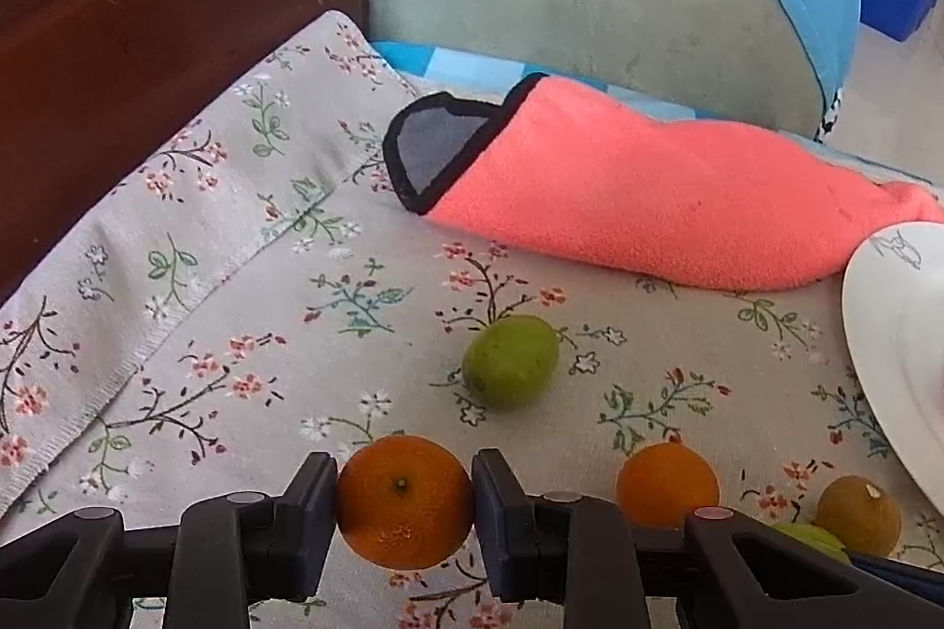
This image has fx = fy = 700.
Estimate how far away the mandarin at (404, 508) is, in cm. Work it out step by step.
Physical span: about 2.8 cm
Opposite edges: (404, 434), (404, 570)
Apparent span = 570 - 434 = 136 px
Distance from the camera = focal length * physical span / apparent span = 700 * 2.8 / 136 = 14.4 cm
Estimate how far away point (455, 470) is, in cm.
13.9
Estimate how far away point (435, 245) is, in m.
0.300
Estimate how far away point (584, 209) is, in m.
0.285
